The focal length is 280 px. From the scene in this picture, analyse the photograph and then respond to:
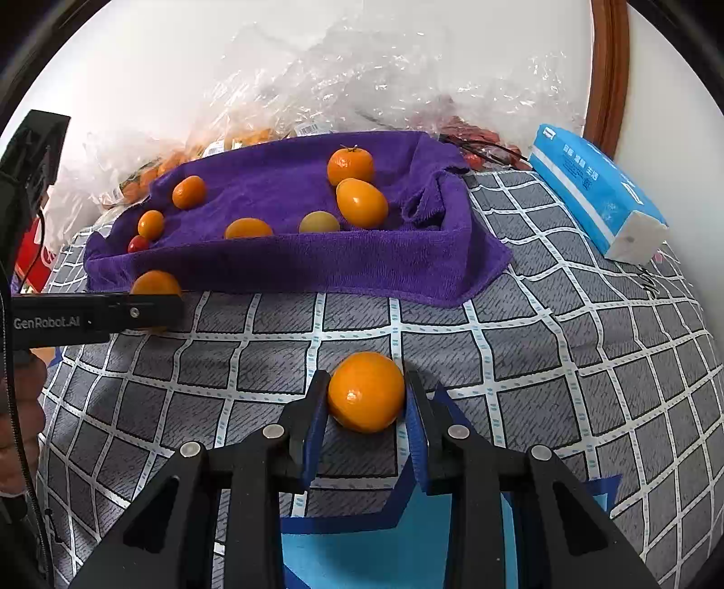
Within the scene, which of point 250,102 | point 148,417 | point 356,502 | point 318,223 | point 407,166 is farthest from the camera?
point 250,102

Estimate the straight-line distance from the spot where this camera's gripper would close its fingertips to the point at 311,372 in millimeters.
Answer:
29

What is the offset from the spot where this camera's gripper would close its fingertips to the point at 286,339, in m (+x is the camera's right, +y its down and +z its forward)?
(-0.044, -0.020, 0.017)

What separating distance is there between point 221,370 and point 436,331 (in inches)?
4.58

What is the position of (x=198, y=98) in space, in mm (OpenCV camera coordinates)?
(-303, -378, 323)

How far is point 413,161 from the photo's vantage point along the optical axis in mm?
242

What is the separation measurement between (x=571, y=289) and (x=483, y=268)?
6.3cm

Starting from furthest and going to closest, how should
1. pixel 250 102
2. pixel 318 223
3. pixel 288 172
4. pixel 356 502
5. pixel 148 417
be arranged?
pixel 250 102 > pixel 288 172 > pixel 318 223 > pixel 148 417 > pixel 356 502

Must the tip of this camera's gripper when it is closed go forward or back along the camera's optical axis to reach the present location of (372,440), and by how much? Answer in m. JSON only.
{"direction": "back", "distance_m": 0.020}

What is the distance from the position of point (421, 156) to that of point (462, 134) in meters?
0.108

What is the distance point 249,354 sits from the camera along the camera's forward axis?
140 millimetres

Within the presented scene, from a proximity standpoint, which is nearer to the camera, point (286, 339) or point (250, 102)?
point (286, 339)

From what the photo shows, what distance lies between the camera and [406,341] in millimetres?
134

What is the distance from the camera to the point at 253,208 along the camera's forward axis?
232 mm

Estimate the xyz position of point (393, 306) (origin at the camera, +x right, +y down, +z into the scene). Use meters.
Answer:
(0.014, -0.001, 0.150)

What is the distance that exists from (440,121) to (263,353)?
30.9cm

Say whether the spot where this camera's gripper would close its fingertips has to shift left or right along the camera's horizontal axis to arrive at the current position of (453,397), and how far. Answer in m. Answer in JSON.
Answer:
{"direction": "right", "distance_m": 0.037}

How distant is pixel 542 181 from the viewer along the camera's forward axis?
223 millimetres

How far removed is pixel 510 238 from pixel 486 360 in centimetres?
11.6

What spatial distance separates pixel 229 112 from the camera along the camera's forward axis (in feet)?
1.000

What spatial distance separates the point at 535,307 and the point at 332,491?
0.465ft

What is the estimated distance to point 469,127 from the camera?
0.958ft

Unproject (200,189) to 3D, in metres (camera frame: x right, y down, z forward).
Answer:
(-0.185, -0.132, 0.248)

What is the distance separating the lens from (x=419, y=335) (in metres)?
0.136

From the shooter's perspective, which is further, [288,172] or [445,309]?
[288,172]

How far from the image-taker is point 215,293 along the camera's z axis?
171 mm

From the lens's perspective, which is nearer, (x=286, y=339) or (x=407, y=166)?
(x=286, y=339)
